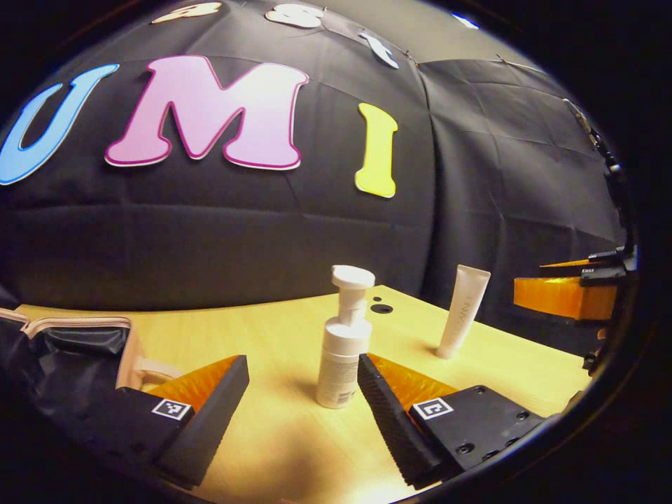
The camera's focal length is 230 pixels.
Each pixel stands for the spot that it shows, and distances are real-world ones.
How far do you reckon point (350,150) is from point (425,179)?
0.323 m.
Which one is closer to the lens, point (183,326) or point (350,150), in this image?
Point (183,326).
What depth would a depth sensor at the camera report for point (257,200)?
0.403 m.
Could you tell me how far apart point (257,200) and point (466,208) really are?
0.712 m.
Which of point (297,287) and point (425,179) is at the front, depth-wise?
Point (297,287).
